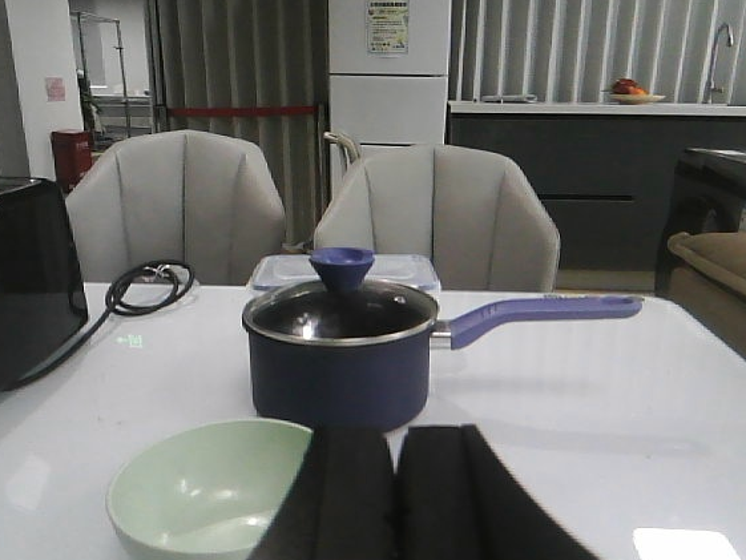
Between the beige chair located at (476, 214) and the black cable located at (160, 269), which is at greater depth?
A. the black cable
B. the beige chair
B.
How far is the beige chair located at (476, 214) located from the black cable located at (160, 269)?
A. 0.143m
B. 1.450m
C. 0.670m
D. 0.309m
C.
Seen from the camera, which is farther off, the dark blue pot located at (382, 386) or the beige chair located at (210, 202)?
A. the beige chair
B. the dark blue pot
A.
